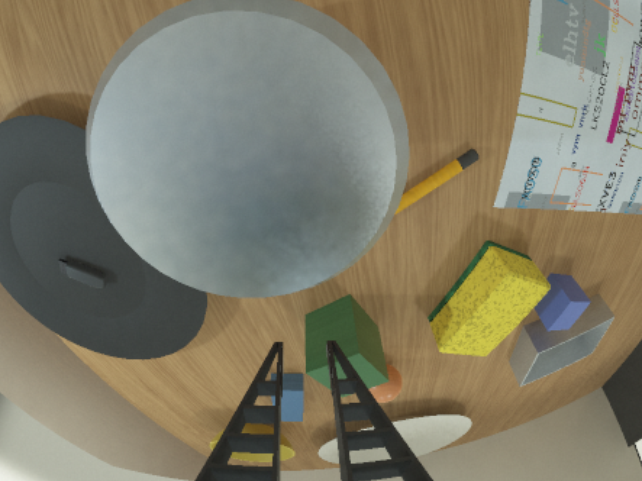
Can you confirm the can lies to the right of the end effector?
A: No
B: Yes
A
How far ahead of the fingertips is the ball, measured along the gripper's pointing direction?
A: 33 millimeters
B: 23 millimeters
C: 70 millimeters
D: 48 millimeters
C
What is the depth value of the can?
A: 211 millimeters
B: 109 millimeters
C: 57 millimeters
C
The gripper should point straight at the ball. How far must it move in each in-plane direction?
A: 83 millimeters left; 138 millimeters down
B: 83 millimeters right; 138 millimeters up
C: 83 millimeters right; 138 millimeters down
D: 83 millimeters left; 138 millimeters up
C
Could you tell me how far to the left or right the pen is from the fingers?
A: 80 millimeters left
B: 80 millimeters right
B
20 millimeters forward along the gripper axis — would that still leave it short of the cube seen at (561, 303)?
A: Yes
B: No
A
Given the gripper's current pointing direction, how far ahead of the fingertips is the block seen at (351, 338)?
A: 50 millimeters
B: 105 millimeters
A
